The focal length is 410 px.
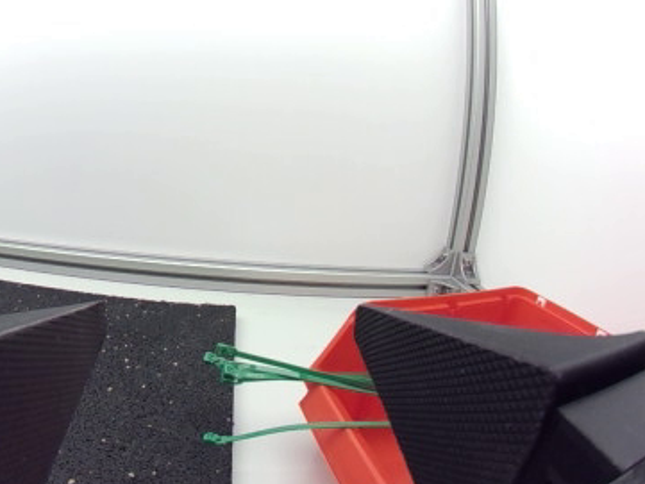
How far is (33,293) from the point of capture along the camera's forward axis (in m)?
0.432

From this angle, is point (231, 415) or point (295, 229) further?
point (295, 229)

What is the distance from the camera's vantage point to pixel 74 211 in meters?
0.566

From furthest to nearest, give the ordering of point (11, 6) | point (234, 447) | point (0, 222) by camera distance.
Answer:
1. point (0, 222)
2. point (11, 6)
3. point (234, 447)

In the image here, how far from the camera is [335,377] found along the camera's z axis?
0.294m

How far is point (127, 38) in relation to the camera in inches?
20.00

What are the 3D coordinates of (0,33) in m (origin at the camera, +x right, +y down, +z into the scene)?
(-0.519, -0.349, 0.450)

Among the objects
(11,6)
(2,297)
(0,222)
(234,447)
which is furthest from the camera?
(0,222)

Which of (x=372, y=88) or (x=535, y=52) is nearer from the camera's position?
(x=535, y=52)

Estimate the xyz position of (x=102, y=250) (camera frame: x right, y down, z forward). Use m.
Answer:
(-0.347, 0.019, 0.580)

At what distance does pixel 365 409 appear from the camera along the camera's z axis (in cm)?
32.2

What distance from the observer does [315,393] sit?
284 mm

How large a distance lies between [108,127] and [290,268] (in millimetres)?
361

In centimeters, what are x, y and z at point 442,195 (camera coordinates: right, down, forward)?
(20.7, -7.5, 67.4)

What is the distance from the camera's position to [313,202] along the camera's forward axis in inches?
25.09

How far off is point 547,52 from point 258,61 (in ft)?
1.405

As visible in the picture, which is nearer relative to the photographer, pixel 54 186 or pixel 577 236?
pixel 577 236

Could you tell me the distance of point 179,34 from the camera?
1.720ft

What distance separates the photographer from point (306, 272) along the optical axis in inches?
24.68

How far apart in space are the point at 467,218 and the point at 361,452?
0.507 m

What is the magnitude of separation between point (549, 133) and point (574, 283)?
196 millimetres

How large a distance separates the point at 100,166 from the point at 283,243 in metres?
0.316

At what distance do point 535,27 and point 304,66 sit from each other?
0.362 m
